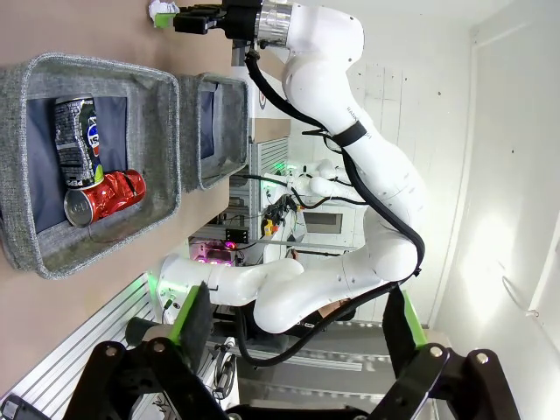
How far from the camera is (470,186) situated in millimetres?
2998

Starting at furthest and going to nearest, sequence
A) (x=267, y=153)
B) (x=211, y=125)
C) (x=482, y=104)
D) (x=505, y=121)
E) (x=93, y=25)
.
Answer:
(x=482, y=104) → (x=505, y=121) → (x=267, y=153) → (x=211, y=125) → (x=93, y=25)

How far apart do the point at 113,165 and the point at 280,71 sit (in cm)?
207.1

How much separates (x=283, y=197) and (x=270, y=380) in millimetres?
2221

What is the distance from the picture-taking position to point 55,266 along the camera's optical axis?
287 mm

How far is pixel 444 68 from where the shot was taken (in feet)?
9.41

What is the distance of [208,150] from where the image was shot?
765 millimetres

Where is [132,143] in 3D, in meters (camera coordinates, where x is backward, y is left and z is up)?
(-0.462, 0.240, 0.113)

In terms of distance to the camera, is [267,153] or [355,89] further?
[355,89]

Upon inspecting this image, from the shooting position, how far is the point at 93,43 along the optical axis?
338mm

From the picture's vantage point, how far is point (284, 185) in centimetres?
189.8

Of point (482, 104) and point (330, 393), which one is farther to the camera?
point (330, 393)

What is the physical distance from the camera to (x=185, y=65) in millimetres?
604

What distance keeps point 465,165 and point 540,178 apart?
132.0cm

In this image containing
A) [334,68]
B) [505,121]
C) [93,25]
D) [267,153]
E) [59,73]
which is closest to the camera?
[59,73]

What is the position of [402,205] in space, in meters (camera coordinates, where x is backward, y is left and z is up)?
(-0.522, -0.207, 0.016)

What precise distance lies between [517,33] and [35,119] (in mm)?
3215

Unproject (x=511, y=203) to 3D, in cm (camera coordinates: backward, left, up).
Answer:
(-218.1, -191.4, 9.2)

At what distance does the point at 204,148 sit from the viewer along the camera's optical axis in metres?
0.75

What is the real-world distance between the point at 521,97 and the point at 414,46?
1354 mm

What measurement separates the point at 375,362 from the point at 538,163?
2.90 metres

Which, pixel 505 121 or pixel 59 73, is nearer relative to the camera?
pixel 59 73

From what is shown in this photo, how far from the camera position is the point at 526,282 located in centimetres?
185.1
